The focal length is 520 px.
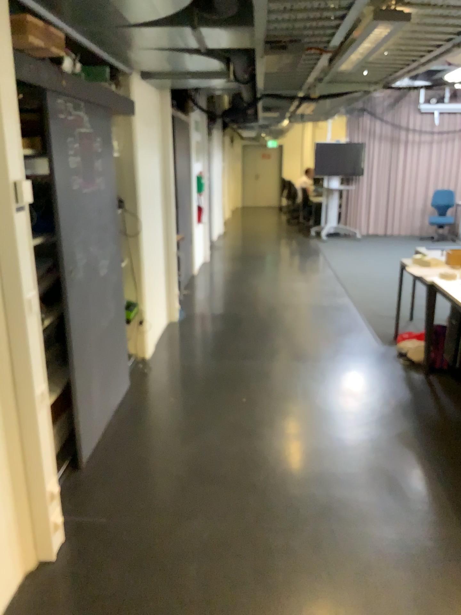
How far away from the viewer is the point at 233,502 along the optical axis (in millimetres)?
2492

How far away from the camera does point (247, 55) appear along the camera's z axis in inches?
117

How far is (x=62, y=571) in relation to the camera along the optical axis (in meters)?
2.07

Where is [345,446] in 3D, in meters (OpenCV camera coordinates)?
(0.67, 0.84, 2.96)

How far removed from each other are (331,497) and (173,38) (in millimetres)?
2391

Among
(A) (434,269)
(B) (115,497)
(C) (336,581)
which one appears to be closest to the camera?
(C) (336,581)

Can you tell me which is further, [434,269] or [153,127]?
[153,127]

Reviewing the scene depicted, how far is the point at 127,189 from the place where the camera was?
12.8ft

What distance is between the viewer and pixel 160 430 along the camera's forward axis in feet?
10.3

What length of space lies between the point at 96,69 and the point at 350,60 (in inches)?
61.0

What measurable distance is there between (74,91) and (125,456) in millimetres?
1921

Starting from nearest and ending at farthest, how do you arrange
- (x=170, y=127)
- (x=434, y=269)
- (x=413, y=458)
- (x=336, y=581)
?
(x=336, y=581) < (x=413, y=458) < (x=434, y=269) < (x=170, y=127)

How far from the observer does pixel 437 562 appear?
2119mm

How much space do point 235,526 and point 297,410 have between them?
1.18m

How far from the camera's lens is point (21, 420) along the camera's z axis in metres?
1.97

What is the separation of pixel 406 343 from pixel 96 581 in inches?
113

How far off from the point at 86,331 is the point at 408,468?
6.21 feet

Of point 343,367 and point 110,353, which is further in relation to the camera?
point 343,367

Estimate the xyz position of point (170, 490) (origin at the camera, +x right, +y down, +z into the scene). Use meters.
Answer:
(-0.30, 0.95, 2.58)

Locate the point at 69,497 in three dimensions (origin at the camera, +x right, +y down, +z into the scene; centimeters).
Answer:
(-78, 96, 253)

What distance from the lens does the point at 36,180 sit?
7.93 feet

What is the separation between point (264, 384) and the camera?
3.80 meters

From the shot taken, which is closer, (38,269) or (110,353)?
(38,269)
